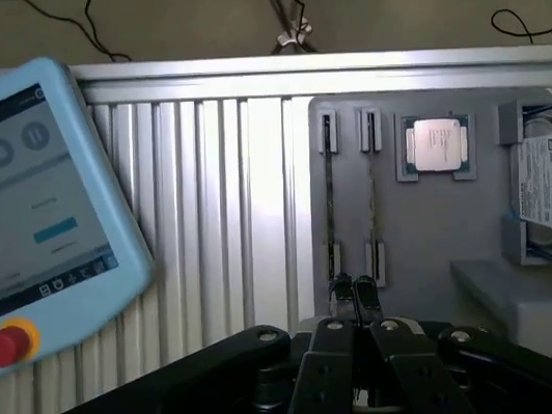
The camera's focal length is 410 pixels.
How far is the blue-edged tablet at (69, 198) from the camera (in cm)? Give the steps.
Real size ≈ 22.3 cm
Opposite edges: (69, 73), (69, 345)
Apparent size = 345 - 73 = 272 px
Depth = focal length × real size / apparent size = 410 × 22.3 / 272 = 33.6 cm
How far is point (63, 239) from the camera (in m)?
0.332
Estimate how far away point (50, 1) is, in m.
1.219
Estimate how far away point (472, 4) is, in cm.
115.9
